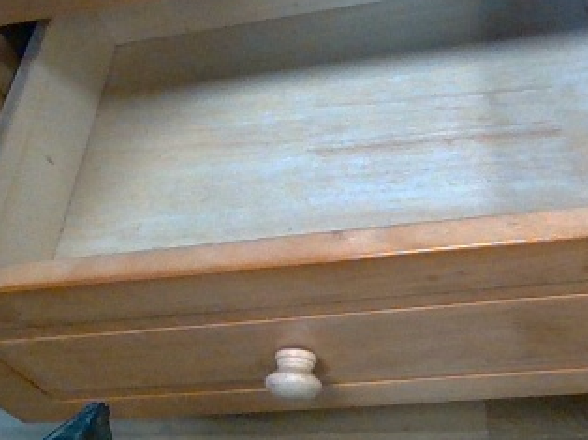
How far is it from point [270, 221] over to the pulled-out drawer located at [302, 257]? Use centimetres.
around 15.9 cm
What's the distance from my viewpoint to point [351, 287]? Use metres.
around 0.281 m
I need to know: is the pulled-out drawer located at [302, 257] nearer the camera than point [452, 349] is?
yep
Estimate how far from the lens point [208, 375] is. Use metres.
around 0.351 m
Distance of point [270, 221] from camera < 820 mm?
yep
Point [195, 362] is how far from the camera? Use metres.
around 0.340 m
